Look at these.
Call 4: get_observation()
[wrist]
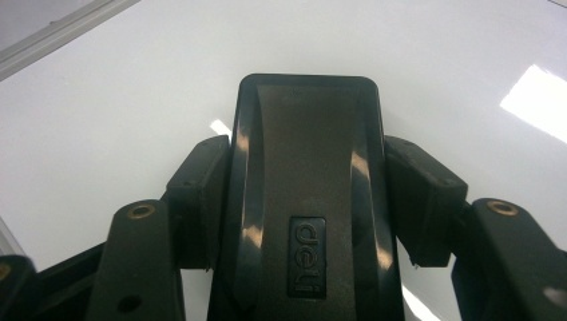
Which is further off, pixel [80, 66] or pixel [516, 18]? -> pixel [516, 18]
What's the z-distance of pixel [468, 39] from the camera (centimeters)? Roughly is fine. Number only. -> 18
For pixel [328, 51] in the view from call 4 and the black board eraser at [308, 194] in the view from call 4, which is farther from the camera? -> pixel [328, 51] in the view from call 4
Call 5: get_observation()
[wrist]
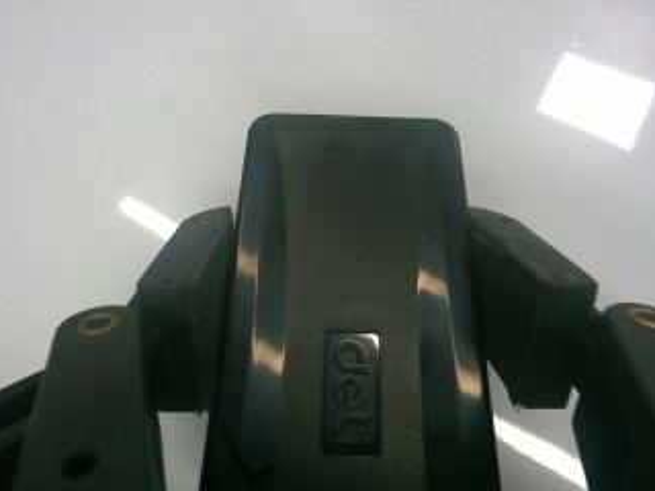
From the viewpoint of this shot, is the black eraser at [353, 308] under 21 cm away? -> yes
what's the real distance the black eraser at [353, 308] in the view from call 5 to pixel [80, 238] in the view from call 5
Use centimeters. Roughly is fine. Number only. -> 11
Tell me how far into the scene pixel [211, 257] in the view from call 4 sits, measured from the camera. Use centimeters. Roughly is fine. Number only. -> 7
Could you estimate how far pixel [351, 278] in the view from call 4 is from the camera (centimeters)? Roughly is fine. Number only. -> 7
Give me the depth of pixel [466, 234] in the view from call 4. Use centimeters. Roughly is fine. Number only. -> 7
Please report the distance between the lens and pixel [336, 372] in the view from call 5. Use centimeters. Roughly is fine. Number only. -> 8
